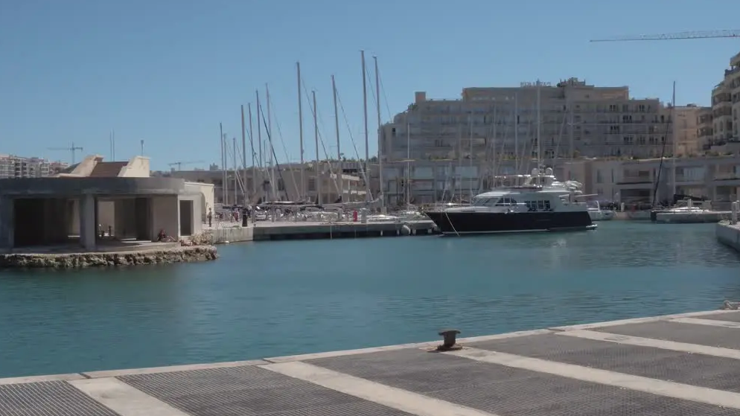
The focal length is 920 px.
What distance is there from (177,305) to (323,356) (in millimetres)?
16830

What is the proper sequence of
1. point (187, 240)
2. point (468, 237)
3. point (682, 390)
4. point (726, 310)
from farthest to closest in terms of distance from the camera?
point (468, 237) → point (187, 240) → point (726, 310) → point (682, 390)

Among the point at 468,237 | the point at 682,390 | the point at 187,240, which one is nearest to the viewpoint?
the point at 682,390

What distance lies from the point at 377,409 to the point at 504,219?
6643cm

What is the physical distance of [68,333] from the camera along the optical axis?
74.6 ft

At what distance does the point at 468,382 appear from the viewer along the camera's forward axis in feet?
34.1

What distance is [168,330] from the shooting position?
23.0 metres

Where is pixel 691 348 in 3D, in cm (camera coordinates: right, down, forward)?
(425, 186, 1241)

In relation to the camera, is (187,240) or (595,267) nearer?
(595,267)

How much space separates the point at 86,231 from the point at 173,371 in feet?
117

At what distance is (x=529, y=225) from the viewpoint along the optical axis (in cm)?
7565

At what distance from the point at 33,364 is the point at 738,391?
45.2 feet

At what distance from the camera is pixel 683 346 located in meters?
12.6

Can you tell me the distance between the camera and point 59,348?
20.4 metres

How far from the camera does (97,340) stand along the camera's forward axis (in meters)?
21.4

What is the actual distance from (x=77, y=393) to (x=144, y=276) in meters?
29.1

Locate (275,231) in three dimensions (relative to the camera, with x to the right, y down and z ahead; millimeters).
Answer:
(-7392, 1856, 71581)

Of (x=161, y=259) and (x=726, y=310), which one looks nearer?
(x=726, y=310)

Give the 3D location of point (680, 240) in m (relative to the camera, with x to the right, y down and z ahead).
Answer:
(21.18, 2.17, 63.77)

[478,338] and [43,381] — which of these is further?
[478,338]

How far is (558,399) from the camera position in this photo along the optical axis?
949 cm

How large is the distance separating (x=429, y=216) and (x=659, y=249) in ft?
80.5

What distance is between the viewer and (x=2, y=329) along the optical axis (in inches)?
938
